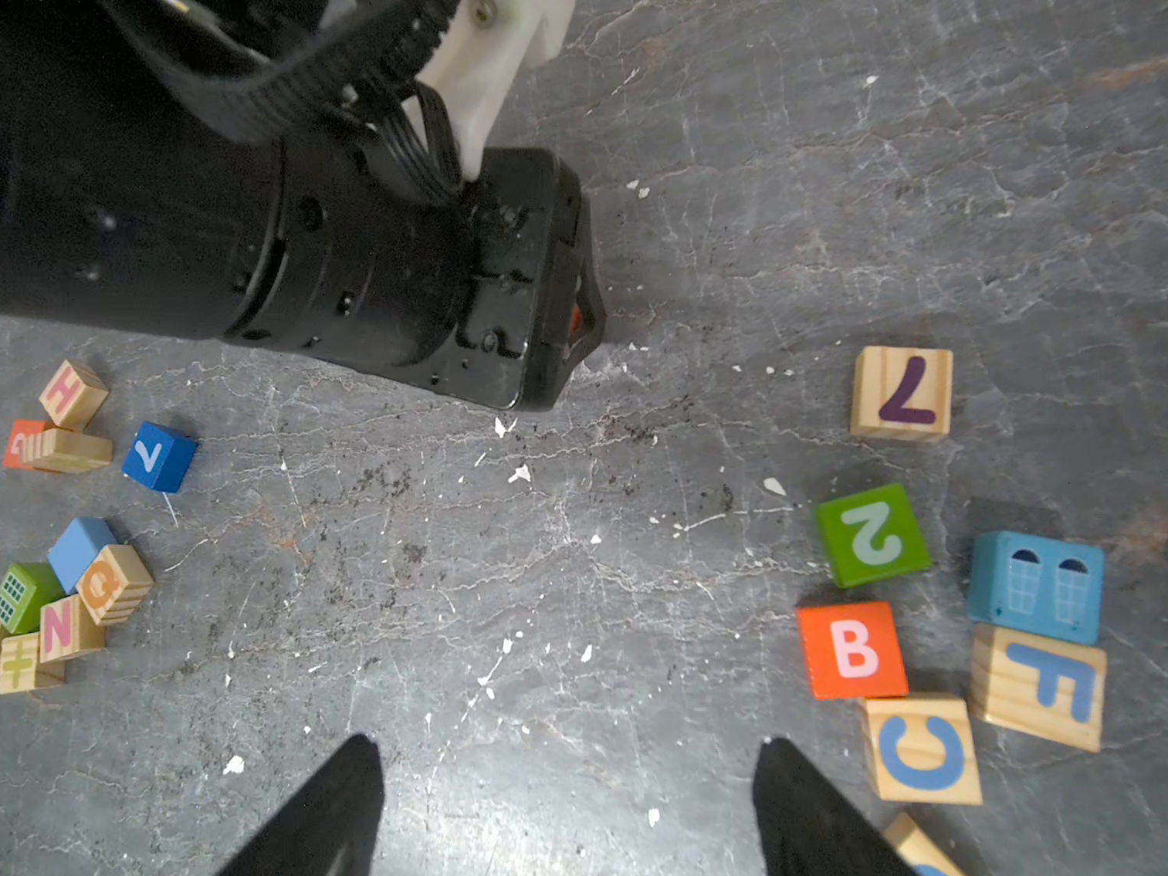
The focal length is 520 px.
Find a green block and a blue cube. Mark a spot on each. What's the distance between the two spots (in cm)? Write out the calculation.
Green block: pixel (867, 525), depth ≈ 18.8 cm
Blue cube: pixel (1037, 580), depth ≈ 16.8 cm
Offset in the image plane ≈ 4.7 cm
Depth offset = 18.8 − 16.8 = 2.0 cm
Distance = √(offset in the image plane² + depth offset²) = √(4.7² + 2.0²) = 5.1 cm
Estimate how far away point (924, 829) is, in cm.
18.0
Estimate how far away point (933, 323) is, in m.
0.208
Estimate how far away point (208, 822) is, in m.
0.257
